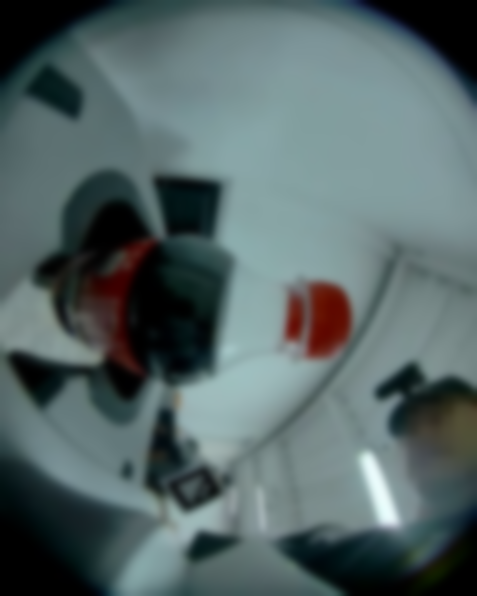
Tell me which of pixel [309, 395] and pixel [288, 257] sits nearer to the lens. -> pixel [288, 257]
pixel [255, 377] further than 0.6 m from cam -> yes
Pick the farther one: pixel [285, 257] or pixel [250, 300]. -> pixel [285, 257]
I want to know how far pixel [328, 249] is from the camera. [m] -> 1.010 m
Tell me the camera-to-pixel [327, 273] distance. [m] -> 1.095 m
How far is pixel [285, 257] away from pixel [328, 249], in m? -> 0.388 m
